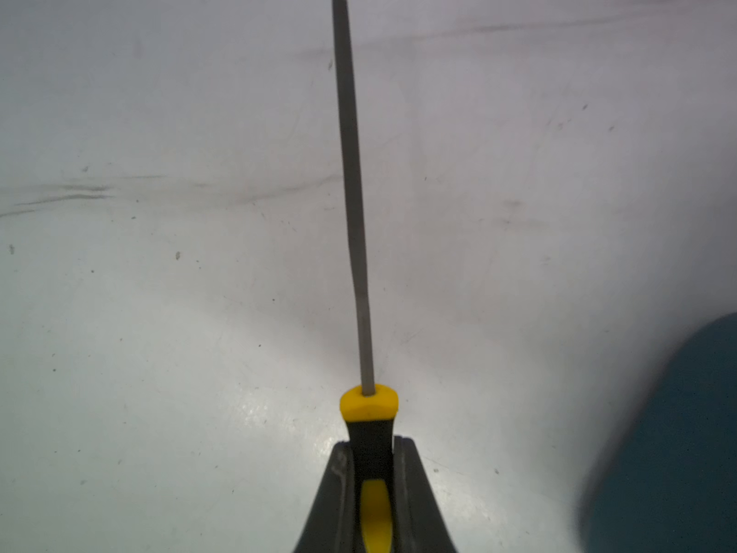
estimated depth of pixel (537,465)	0.139 m
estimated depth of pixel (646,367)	0.136 m
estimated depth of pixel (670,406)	0.129 m
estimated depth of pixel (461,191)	0.129 m
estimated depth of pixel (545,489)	0.140 m
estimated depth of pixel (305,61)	0.124 m
